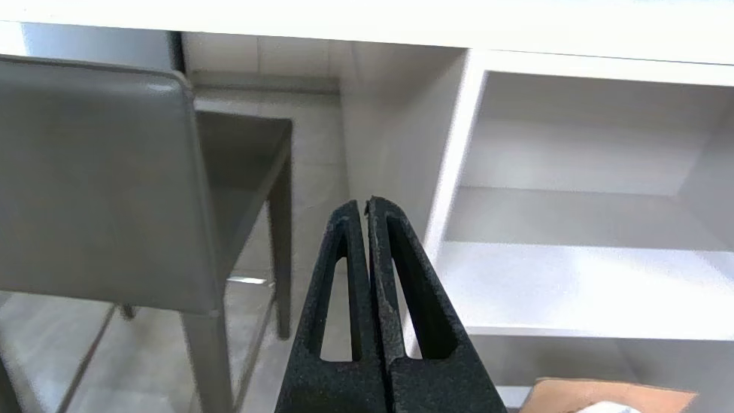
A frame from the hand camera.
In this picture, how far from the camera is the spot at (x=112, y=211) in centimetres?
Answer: 40.9 centimetres
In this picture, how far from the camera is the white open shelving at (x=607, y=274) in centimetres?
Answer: 70.4 centimetres
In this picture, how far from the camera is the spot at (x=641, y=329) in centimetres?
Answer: 62.7 centimetres
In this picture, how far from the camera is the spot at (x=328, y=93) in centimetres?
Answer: 214.6 centimetres
